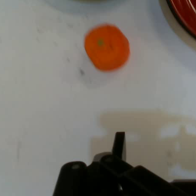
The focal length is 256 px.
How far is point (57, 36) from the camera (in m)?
0.406
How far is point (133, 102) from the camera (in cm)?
38.1
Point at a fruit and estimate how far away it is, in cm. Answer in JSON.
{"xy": [107, 48], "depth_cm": 33.9}
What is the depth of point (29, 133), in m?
0.405
